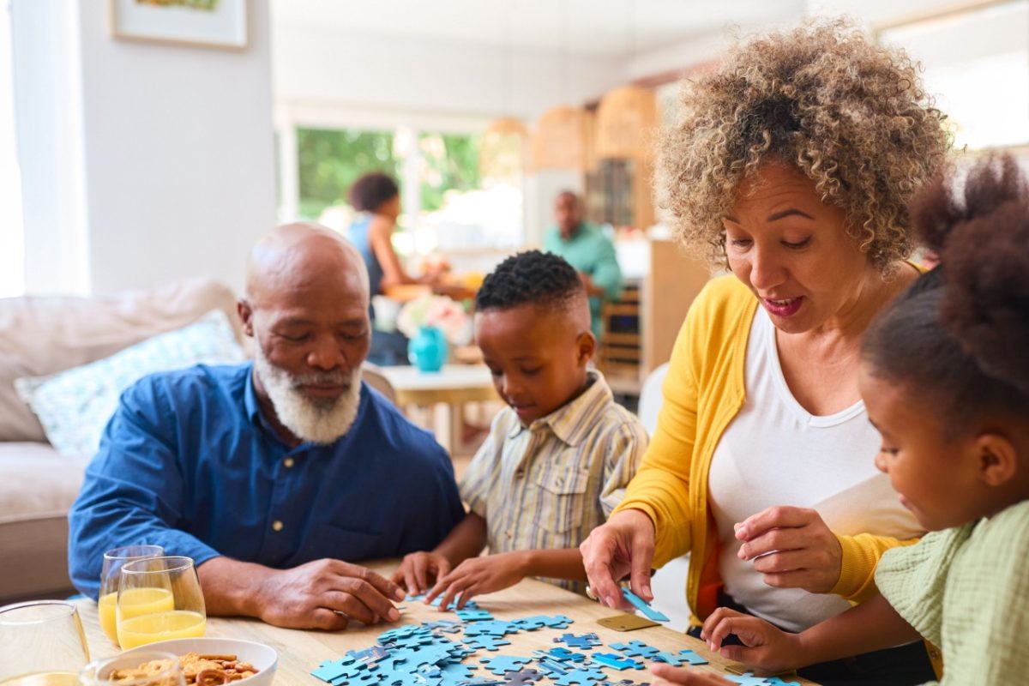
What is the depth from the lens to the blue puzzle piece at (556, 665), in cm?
119.9
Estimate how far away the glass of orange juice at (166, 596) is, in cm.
123.1
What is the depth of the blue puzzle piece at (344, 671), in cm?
121.6
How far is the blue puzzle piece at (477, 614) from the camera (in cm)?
142.9
